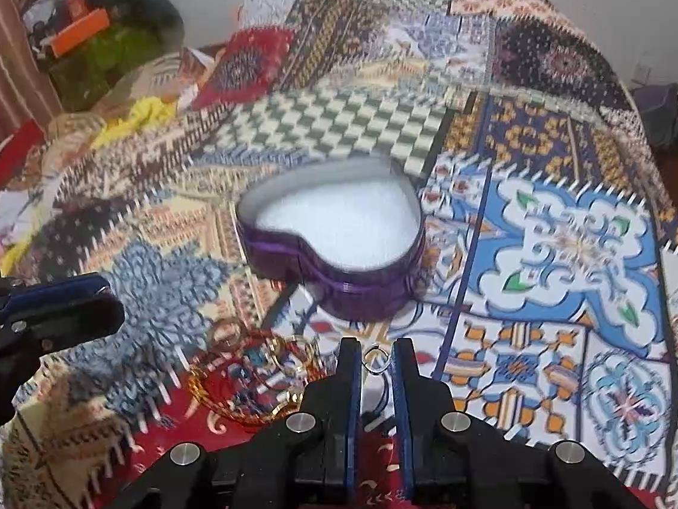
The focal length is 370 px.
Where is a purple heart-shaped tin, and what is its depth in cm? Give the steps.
Position in the image: (339, 227)
Edge pixels: (247, 262), (423, 225)
Apparent size = sqrt((423 - 247)^2 + (262 - 225)^2) = 180 px
Actual size ≈ 9.5 cm
Depth = focal length * actual size / apparent size = 370 * 9.5 / 180 = 19.5 cm
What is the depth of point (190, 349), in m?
0.170
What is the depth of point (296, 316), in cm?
18.0
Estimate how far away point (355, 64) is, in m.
0.536
